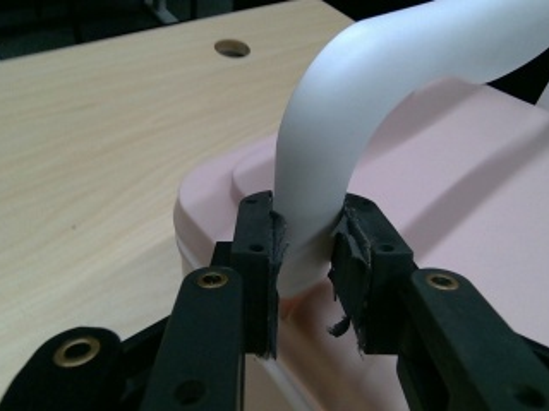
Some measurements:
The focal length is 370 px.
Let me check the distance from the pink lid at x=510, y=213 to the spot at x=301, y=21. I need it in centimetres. 53.4 centimetres
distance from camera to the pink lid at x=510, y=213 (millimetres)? 161 millimetres
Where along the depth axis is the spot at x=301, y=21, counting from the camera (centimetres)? 59.8 centimetres
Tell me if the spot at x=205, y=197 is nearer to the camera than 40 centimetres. yes
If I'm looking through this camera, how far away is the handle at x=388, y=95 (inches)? 3.4 inches
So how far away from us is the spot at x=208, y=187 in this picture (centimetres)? 16.8 centimetres
